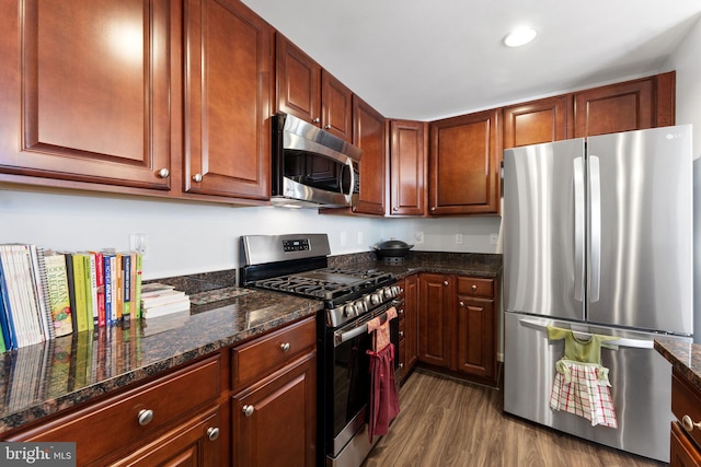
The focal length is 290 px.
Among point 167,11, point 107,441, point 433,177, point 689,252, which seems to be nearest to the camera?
point 107,441

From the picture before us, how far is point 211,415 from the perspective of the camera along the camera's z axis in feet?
2.98

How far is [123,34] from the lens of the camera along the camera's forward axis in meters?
0.98

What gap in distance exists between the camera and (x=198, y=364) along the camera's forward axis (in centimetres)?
87

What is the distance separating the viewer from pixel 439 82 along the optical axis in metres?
2.21

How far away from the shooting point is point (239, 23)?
1363mm

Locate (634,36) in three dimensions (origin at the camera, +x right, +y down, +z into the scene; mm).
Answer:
(1632, -1132, 1669)

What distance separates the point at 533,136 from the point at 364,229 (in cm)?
166

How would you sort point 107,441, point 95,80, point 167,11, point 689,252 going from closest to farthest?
point 107,441, point 95,80, point 167,11, point 689,252

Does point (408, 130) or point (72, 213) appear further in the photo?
point (408, 130)

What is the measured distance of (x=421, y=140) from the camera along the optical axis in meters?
2.82

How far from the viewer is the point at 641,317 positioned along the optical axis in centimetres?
162

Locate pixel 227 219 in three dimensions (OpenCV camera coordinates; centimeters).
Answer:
(-71, -8, 168)

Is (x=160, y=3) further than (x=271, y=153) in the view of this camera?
No

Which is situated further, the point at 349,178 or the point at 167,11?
the point at 349,178

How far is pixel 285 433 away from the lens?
118 centimetres

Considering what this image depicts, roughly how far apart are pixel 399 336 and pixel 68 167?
196cm

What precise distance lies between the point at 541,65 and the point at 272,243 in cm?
216

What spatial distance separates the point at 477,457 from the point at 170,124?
229cm

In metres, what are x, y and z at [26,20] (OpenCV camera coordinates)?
(-0.87, -0.58, 0.79)

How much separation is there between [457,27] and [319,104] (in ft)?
2.90

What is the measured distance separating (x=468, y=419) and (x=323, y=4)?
2.65 m

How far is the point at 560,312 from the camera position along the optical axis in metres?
1.81
